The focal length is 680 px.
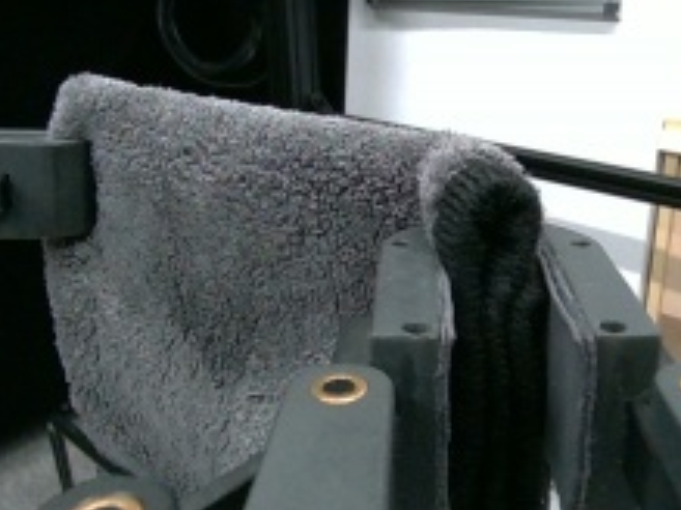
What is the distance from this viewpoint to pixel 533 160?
1.076 metres

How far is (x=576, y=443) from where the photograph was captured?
78mm

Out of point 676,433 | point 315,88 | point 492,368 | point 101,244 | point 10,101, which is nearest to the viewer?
point 676,433

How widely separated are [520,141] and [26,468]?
1275 millimetres

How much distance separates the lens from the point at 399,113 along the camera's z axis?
1.651 metres

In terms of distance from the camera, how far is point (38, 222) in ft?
0.590

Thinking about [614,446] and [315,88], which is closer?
[614,446]

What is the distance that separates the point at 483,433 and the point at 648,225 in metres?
1.330

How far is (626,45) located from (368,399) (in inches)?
52.14

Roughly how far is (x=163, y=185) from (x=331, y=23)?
133.1 centimetres

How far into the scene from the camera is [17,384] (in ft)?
4.973

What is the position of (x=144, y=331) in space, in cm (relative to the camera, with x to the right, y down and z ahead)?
(-5.3, 2.1, 19.6)

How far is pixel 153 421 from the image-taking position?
199 mm

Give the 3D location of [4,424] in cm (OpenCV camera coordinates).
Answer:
(-69.4, 35.4, 152.2)

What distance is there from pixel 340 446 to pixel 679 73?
1.438 m

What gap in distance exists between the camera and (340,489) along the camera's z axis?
0.188 ft

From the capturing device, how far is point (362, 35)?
1.659 m

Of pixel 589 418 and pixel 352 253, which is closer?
pixel 589 418

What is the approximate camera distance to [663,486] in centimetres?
6.7

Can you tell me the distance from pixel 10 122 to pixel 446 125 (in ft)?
2.891

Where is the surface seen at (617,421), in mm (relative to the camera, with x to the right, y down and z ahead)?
(32, 19, 76)

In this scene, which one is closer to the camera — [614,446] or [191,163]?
[614,446]

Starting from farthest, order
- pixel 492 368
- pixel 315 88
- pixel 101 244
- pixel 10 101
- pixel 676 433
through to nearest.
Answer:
pixel 315 88, pixel 10 101, pixel 101 244, pixel 492 368, pixel 676 433
